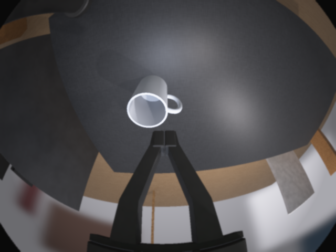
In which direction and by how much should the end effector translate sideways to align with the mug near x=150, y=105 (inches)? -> 1.5 inches left or so.
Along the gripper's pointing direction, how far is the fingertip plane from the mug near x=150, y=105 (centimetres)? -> Close to 18.9 centimetres.
